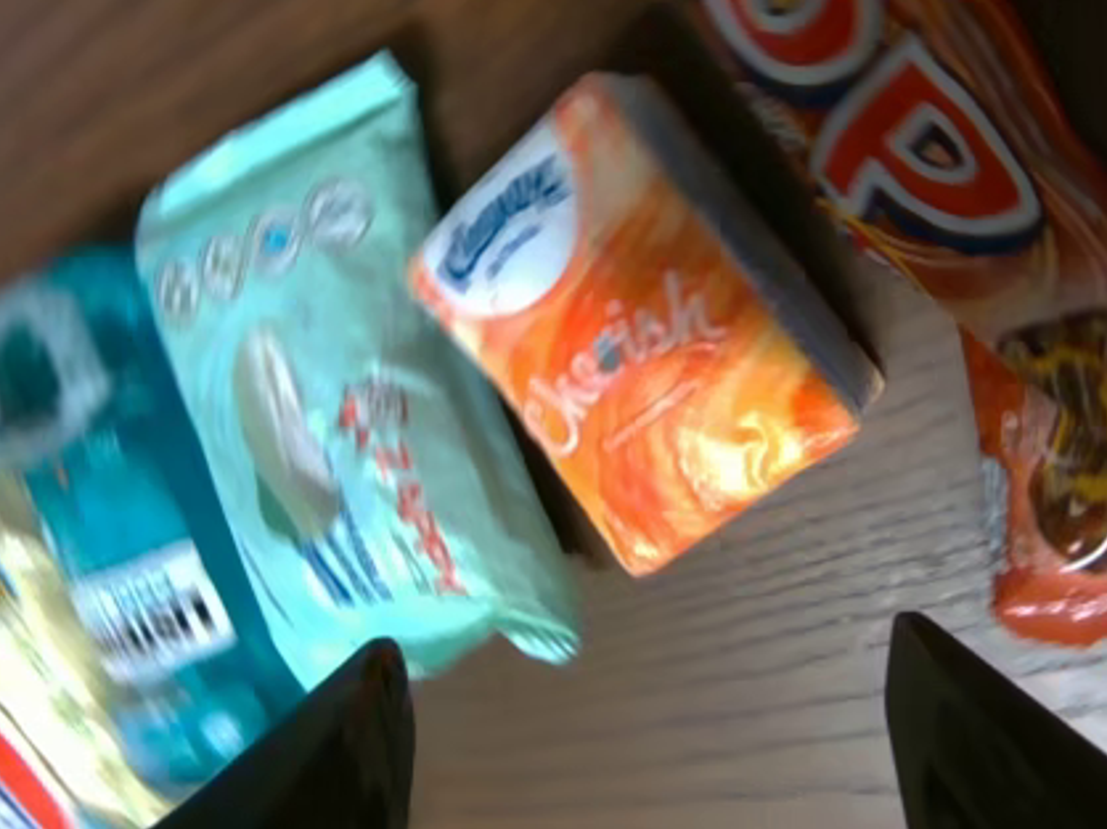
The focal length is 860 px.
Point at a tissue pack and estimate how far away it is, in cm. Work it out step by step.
Location: (650, 353)
Edges: (508, 149), (767, 491)
Apparent size = √((767 − 508)² + (491 − 149)²) = 429 px
Real size ≈ 6.9 cm
Distance from the camera = focal length × real size / apparent size = 860 × 6.9 / 429 = 13.8 cm
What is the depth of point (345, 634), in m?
0.181
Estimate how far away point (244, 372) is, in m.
0.174
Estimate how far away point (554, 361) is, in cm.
14.3
